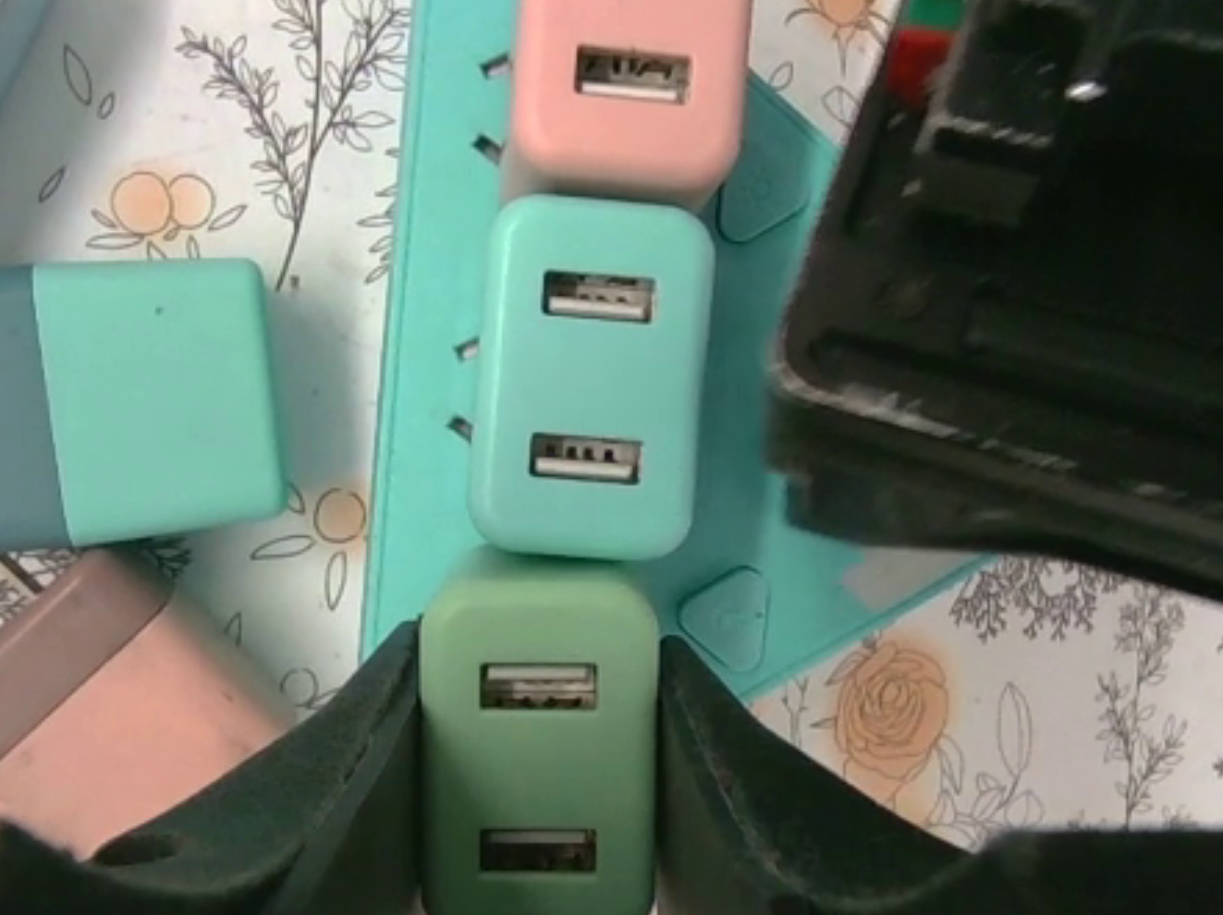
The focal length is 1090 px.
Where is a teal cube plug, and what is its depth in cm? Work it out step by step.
Pixel: (126, 395)
Endpoints: (95, 262), (126, 541)
Span in the image = sqrt((126 - 95)^2 + (541 - 262)^2) = 281 px
Actual span ≈ 4.0 cm
Depth = focal length * actual span / span in the image = 1090 * 4.0 / 281 = 15.5 cm
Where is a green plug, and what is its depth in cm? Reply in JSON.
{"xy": [533, 811], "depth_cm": 11.1}
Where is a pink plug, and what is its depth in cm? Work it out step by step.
Pixel: (630, 6)
Endpoints: (520, 15), (749, 34)
Span in the image = sqrt((749 - 520)^2 + (34 - 15)^2) = 230 px
Actual span ≈ 2.4 cm
Depth = focal length * actual span / span in the image = 1090 * 2.4 / 230 = 11.4 cm
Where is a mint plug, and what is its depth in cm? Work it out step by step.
Pixel: (589, 384)
Endpoints: (574, 555), (605, 204)
Span in the image = sqrt((605 - 574)^2 + (555 - 204)^2) = 352 px
Actual span ≈ 3.7 cm
Depth = focal length * actual span / span in the image = 1090 * 3.7 / 352 = 11.5 cm
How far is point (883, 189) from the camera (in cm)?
9.3
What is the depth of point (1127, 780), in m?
0.243
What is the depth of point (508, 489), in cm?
11.5
